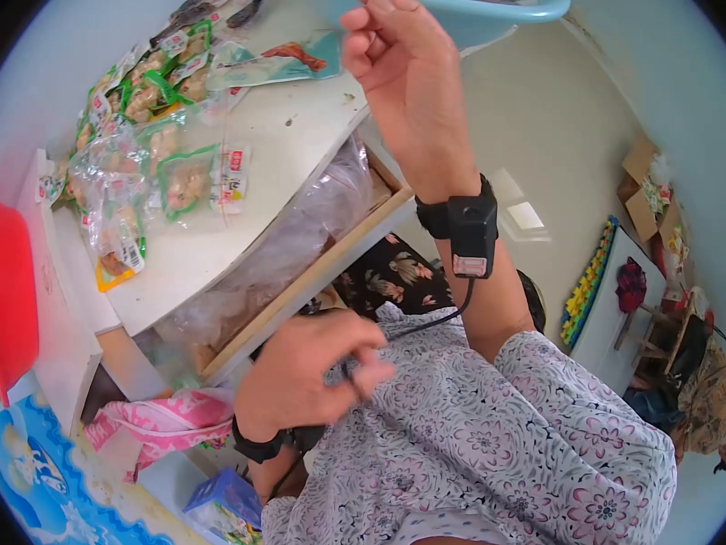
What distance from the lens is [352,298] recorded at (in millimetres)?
483

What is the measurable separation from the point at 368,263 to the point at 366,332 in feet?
0.757

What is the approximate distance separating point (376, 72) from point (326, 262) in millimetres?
226

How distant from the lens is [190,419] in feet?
0.906

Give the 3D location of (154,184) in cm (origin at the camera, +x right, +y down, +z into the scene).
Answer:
(-26.4, -11.3, 26.7)

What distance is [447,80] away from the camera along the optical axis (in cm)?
13.6

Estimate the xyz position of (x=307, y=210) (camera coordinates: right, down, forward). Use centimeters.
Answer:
(-7.5, -8.4, 36.8)

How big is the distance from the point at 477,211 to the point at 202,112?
31.9 centimetres

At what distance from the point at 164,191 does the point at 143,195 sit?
0.051 m

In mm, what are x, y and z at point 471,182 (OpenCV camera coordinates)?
(79, -67, 187)

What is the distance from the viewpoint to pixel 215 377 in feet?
1.127

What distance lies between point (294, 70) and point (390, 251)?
0.290 metres

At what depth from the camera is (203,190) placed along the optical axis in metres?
0.253

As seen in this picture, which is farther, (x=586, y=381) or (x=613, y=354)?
(x=613, y=354)

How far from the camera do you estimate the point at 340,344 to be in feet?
0.642

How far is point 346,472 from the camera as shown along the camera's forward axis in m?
0.218

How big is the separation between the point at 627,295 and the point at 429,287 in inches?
40.16

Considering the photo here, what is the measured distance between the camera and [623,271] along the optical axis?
76.1 centimetres

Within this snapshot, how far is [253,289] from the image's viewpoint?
39.2 centimetres

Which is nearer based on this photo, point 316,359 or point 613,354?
point 316,359
